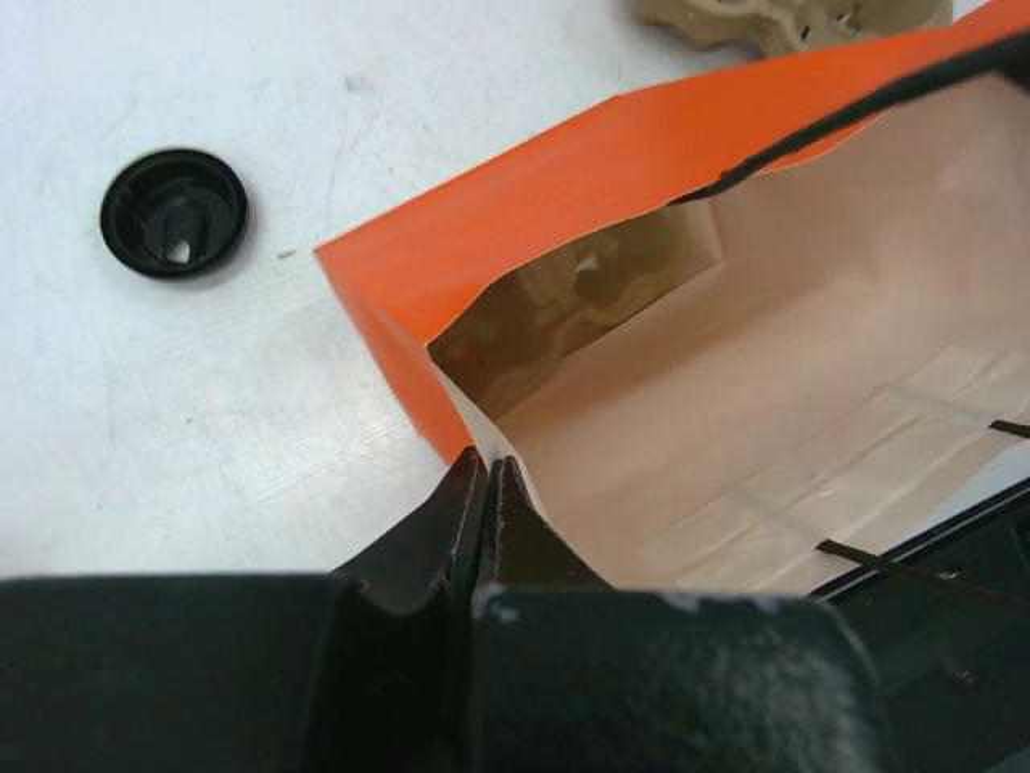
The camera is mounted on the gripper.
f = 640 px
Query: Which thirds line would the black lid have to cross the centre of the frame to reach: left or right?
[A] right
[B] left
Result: [A]
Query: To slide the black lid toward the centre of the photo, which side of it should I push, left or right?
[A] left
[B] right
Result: [A]
